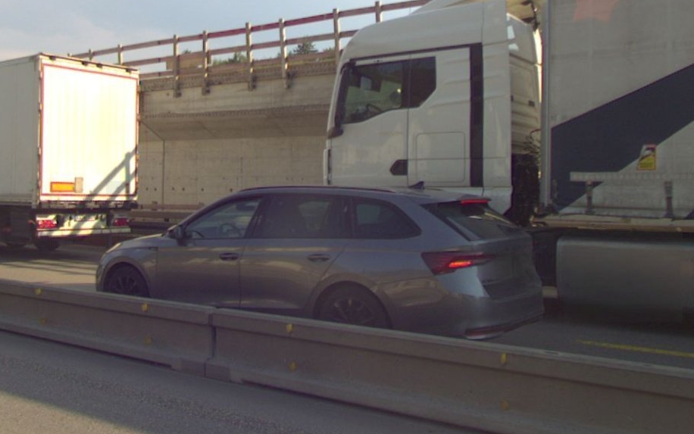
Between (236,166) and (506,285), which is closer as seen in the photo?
(506,285)

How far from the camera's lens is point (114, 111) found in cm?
1475

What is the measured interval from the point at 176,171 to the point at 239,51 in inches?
190

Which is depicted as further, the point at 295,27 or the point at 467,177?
the point at 295,27

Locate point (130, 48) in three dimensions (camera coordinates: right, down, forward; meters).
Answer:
(-6.34, -4.82, 21.46)

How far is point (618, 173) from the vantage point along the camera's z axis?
26.4ft

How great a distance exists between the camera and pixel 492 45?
28.6ft

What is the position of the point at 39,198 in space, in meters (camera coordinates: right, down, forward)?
(-5.77, -0.33, 13.54)

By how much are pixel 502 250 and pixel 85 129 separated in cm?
1060

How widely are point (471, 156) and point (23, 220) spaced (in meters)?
9.22

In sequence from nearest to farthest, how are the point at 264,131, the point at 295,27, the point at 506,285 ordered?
the point at 506,285
the point at 295,27
the point at 264,131

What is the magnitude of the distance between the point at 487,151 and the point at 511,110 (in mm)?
502

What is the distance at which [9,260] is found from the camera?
588 inches

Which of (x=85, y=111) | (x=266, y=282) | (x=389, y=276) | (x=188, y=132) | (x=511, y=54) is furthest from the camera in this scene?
(x=188, y=132)

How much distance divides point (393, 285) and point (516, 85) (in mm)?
3613

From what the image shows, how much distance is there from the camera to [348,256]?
6092 mm

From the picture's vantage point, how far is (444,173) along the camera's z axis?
29.6 ft

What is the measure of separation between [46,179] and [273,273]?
27.9 feet

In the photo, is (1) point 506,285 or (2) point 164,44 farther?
(2) point 164,44

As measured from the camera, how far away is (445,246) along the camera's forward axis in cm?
577

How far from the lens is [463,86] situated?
891 centimetres

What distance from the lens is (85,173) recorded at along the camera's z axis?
14155mm

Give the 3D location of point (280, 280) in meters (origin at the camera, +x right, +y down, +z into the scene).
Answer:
(-0.56, 0.52, 6.38)
